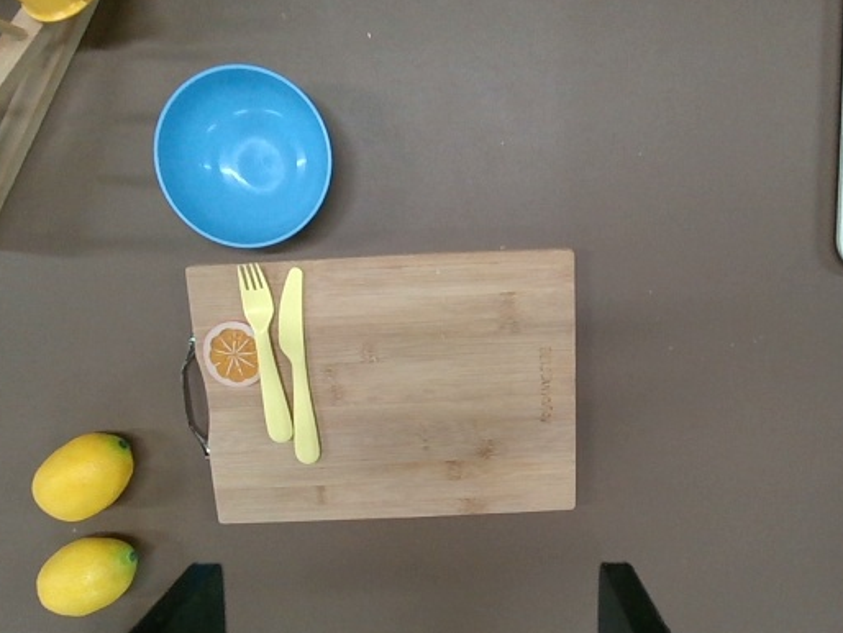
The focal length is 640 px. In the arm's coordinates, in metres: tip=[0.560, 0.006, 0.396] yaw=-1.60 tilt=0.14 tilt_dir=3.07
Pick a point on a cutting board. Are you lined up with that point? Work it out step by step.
Cutting board: pixel (394, 384)
Going straight down, the gripper lands at: (442, 305)
Offset right in the image ~ -0.044 m
Offset up in the image ~ -0.069 m
Image right, in the arm's axes = (cos(yaw), sin(yaw)) = (cos(-1.60), sin(-1.60)) = (-0.029, -1.000)
Image up, in the arm's axes = (-sin(yaw), cos(yaw)) = (1.000, -0.029)
Move = offset right * image right + offset up * image up = -0.044 * (-0.029, -1.000) + (-0.069) * (1.000, -0.029) = (-0.068, 0.046) m
Goal = tip + move = (0.560, 0.006) + (-0.068, 0.046) = (0.492, 0.052) m
Distance to move = sqrt((-0.068)**2 + 0.046**2) = 0.082 m
Lined up (within 0.02 m)? 0.082 >= 0.02, so no
